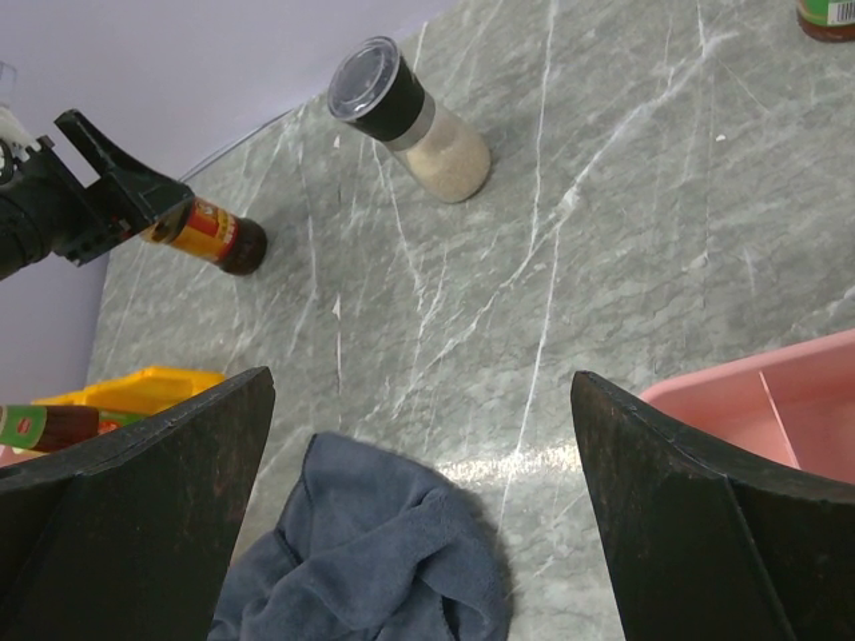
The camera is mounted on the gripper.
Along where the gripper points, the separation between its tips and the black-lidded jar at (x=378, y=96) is 9.5 inches.
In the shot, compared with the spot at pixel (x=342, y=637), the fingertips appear higher.
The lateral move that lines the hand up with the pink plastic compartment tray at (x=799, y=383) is 6.6 inches right.
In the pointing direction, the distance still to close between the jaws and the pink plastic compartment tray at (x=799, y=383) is 1.9 inches.
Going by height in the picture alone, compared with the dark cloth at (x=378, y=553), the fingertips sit higher.
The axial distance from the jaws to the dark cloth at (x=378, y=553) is 0.9 inches.
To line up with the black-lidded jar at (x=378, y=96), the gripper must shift left.
